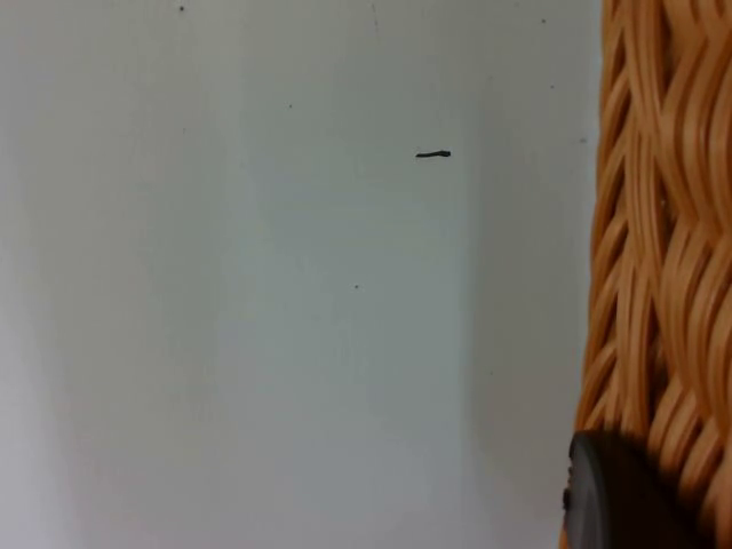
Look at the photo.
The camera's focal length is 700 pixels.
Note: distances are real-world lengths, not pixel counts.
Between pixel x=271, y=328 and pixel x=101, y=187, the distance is 74 millimeters.
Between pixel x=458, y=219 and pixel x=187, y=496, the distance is 144 millimeters.
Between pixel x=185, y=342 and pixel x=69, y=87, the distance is 88 millimeters.
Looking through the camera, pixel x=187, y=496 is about 253 millimeters away.
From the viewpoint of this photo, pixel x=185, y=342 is 241 millimeters away.
